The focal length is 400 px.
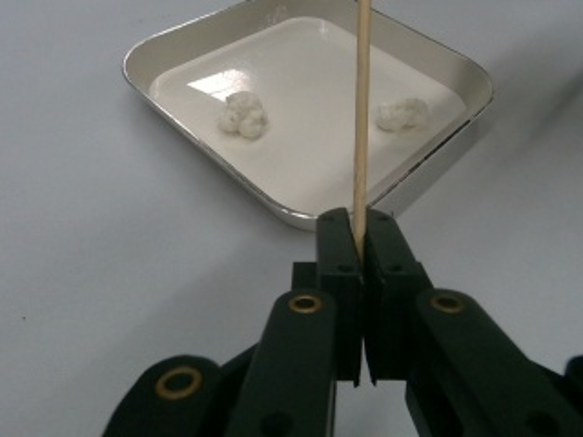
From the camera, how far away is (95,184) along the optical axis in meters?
0.17

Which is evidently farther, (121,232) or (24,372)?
(121,232)

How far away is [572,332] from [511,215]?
2.15 inches

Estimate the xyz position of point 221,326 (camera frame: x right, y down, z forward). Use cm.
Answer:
(-2.4, 3.8, 13.8)

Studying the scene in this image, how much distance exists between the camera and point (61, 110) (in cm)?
20.0

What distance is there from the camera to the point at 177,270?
0.15 meters

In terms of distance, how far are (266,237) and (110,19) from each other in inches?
7.55

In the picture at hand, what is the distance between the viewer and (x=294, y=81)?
0.22 meters

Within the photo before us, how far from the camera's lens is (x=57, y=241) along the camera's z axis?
156 millimetres

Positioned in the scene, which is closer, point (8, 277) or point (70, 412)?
point (70, 412)

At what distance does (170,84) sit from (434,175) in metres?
0.14

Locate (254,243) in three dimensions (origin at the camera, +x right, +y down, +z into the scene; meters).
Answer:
(-0.015, 0.010, 0.159)

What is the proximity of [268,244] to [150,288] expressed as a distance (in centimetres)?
4.7

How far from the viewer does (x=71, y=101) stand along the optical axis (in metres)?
0.20

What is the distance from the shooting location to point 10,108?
0.20 metres

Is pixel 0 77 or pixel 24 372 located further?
pixel 0 77

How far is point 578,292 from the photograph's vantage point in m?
0.15
